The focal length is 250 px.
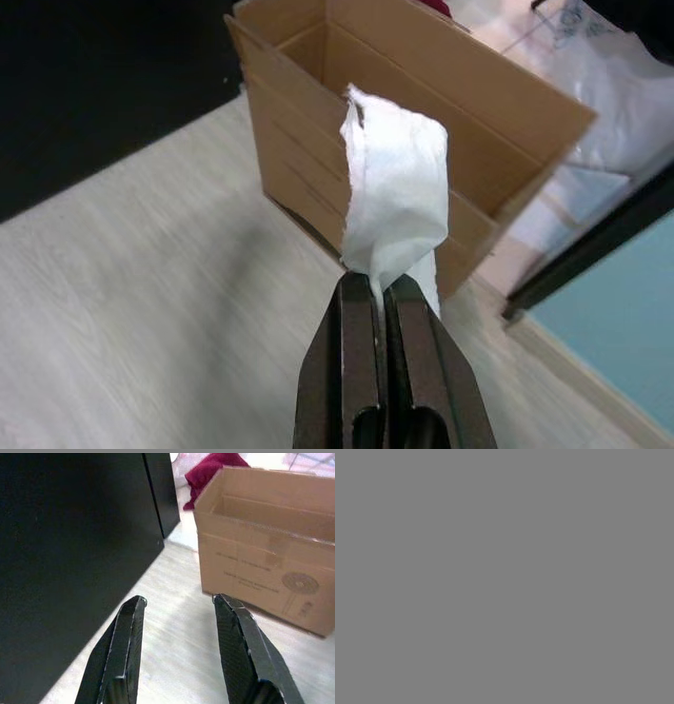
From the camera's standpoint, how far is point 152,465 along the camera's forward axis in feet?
2.78

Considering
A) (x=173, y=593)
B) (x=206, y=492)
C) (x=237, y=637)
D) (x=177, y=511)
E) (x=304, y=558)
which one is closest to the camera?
(x=237, y=637)

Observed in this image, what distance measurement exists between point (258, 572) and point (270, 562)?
0.06m

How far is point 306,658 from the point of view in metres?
0.74

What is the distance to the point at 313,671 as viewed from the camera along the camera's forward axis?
72.2 cm

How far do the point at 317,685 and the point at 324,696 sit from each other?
0.094 ft

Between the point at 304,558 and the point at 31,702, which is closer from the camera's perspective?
the point at 304,558

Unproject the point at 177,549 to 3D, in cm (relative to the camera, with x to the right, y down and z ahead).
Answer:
(4.3, -12.9, 107.5)

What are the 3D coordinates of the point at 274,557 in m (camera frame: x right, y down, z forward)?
(0.249, -0.049, 0.580)

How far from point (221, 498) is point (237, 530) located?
0.705ft

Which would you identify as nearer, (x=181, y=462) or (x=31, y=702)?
(x=31, y=702)

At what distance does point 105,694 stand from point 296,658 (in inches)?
32.22

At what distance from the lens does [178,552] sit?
41.82 inches

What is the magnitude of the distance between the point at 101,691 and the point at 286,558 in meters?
0.58

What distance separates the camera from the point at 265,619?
2.708 ft

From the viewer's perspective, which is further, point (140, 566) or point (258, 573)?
point (140, 566)

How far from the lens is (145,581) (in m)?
1.00

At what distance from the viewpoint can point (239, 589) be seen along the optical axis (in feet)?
2.50

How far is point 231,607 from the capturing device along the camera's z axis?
0.09 meters

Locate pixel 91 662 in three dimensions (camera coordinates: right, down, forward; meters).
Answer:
(-0.022, 0.024, 0.071)

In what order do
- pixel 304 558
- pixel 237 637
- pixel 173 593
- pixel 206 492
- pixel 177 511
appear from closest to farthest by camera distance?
pixel 237 637, pixel 304 558, pixel 206 492, pixel 173 593, pixel 177 511

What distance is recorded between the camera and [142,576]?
1.02 m

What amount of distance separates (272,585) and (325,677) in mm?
313
